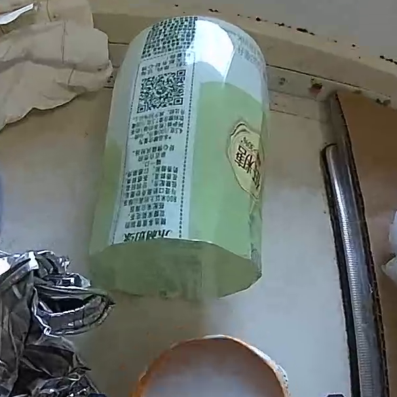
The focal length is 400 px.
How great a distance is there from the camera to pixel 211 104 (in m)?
0.132

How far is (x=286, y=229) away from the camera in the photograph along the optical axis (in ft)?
0.604

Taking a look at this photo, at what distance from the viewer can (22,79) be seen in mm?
174

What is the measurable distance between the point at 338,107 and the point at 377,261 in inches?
3.91

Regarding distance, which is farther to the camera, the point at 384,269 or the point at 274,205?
the point at 274,205

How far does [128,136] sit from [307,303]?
101 mm

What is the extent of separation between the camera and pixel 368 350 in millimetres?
151

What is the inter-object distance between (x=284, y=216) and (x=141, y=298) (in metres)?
0.078

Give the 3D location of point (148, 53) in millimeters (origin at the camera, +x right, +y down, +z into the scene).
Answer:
(-19, -57, 148)

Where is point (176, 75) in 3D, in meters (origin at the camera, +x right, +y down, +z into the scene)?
(-0.008, -0.043, 0.137)

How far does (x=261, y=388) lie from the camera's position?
0.111m

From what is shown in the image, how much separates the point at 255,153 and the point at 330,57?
0.122 m

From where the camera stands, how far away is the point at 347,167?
20.5 cm

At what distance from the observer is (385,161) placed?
211 mm

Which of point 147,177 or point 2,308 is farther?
point 147,177

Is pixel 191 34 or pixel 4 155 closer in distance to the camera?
pixel 191 34

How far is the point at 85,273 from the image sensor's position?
0.506 ft
